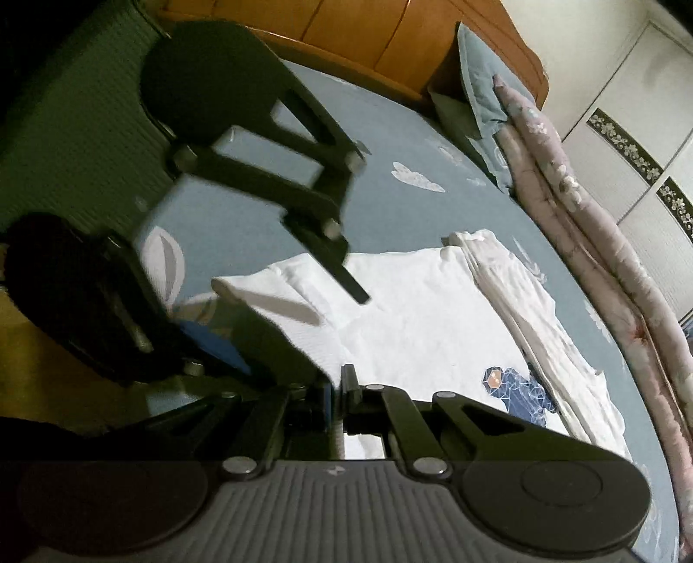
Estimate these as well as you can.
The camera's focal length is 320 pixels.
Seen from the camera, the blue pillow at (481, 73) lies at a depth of 31.8 inches.
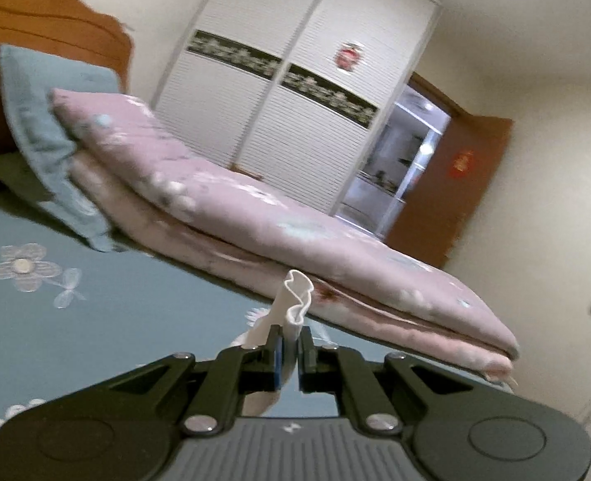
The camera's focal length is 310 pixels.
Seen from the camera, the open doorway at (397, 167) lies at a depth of 160.9 inches.
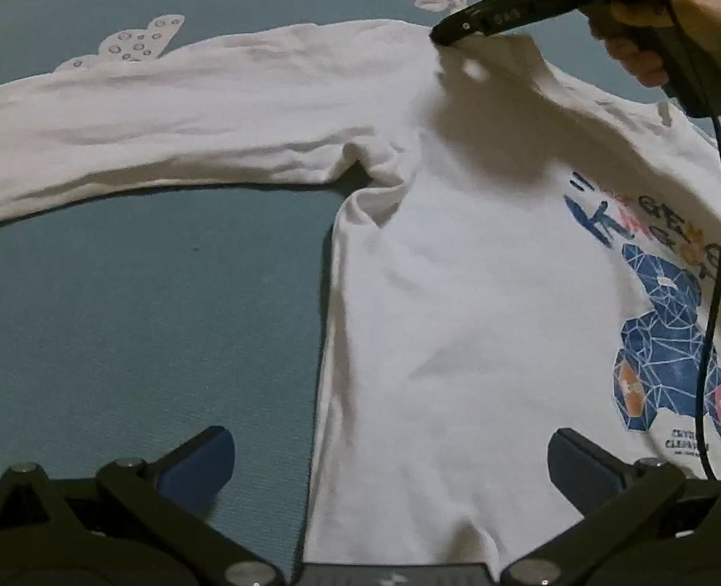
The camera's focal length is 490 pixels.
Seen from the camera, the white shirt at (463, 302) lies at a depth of 8.6 inches.
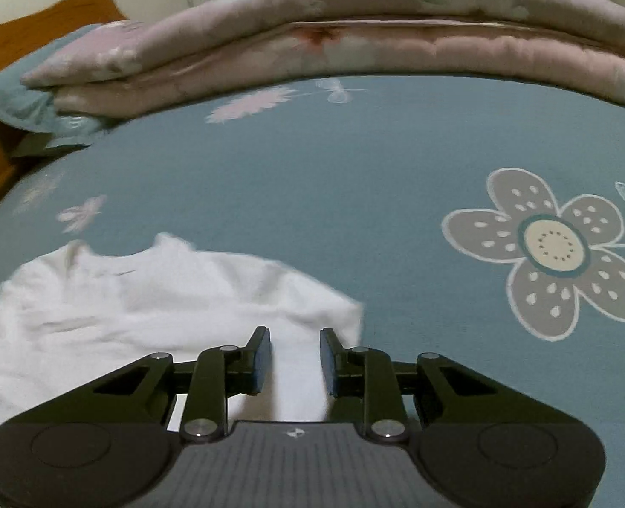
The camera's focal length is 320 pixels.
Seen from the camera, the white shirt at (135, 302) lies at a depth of 7.7 inches.
